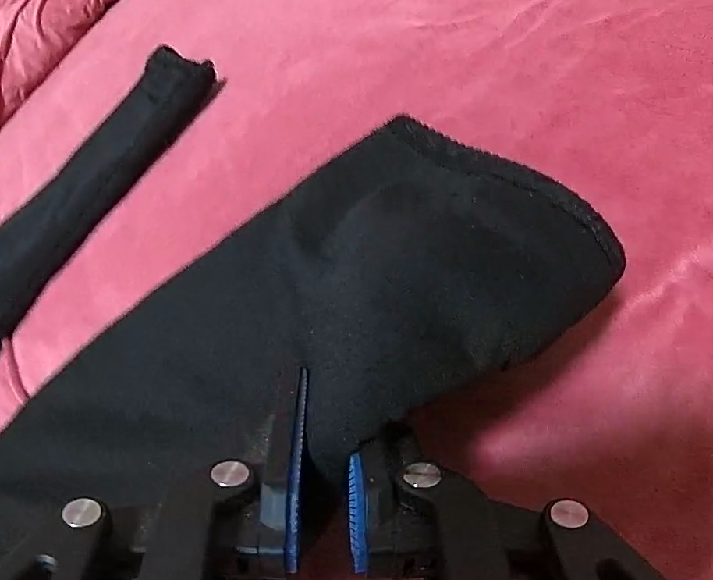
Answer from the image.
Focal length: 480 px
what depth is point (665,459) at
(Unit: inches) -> 4.4 in
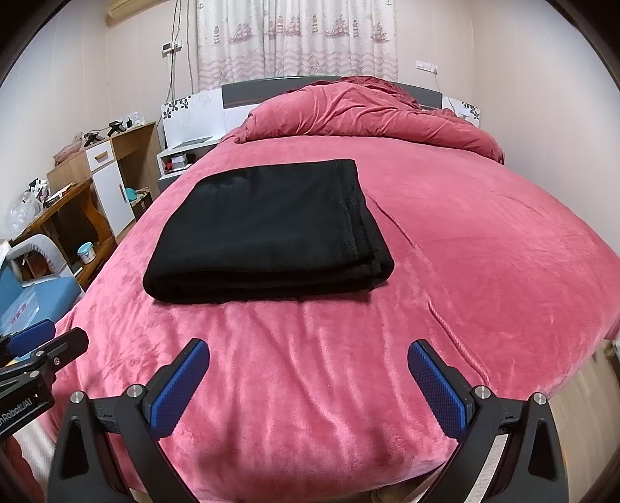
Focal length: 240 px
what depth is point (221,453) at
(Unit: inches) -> 5.2 in
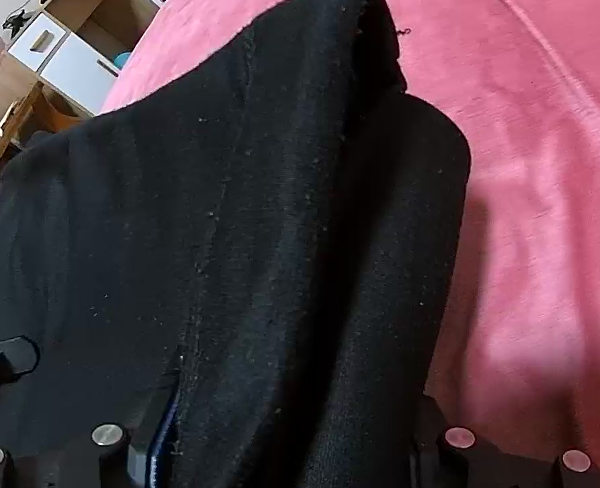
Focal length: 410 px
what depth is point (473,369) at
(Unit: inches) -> 4.2 in
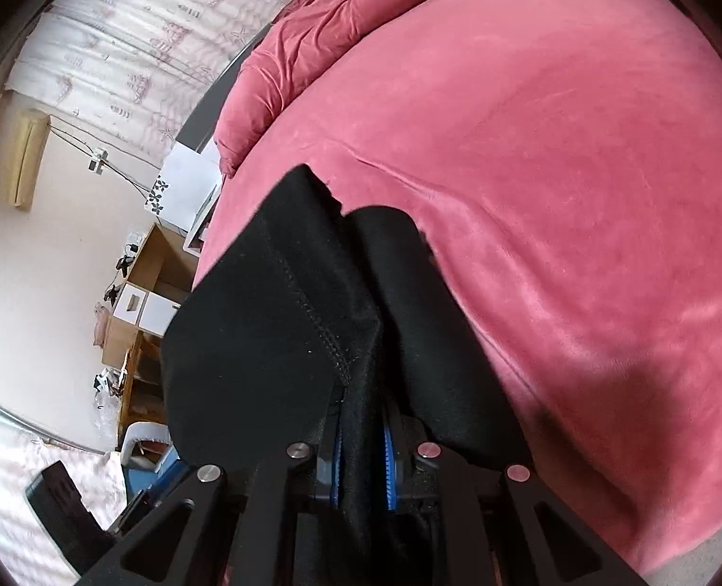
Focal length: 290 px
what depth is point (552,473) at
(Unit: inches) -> 2.9 in
